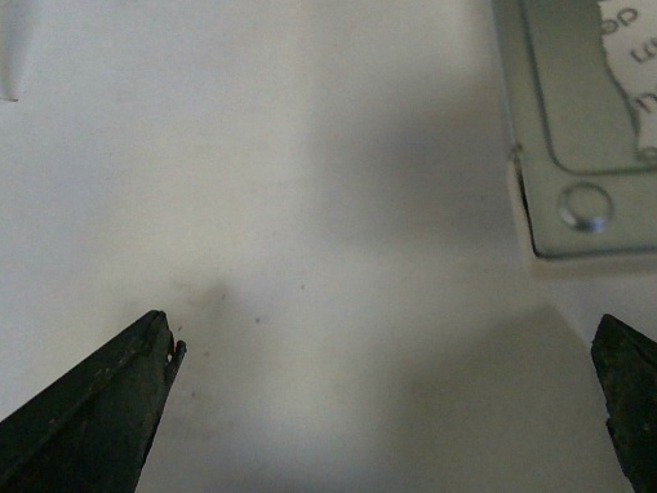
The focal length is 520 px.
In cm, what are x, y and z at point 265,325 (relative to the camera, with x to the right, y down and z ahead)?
(-1.4, 1.8, 11.8)

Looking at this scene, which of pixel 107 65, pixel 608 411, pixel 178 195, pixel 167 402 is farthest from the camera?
pixel 107 65

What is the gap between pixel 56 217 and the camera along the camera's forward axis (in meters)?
0.140

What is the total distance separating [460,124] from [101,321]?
0.101 meters

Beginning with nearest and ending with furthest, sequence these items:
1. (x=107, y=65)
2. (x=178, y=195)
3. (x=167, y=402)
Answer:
(x=167, y=402), (x=178, y=195), (x=107, y=65)

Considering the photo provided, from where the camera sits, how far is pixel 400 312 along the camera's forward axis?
0.114 metres

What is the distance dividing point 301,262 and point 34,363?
2.72 inches

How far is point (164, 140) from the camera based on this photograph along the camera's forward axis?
0.471 feet

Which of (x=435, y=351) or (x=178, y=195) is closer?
(x=435, y=351)

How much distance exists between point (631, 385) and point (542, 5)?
6.7 centimetres

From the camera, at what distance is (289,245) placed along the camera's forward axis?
0.125 meters

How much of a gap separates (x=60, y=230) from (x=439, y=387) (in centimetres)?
10.6

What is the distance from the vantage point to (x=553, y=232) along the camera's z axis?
73 millimetres

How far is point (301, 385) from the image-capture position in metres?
0.112

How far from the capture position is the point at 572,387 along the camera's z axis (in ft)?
0.335

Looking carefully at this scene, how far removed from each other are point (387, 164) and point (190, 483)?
0.278 feet

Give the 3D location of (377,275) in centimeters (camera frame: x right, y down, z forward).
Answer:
(1.1, 0.7, 11.8)

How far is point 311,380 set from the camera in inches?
4.40

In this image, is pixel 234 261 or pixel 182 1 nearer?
pixel 234 261

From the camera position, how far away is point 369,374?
11.0 cm

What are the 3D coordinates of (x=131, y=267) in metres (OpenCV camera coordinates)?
(-0.050, 0.005, 0.130)

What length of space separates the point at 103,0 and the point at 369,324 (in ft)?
0.471
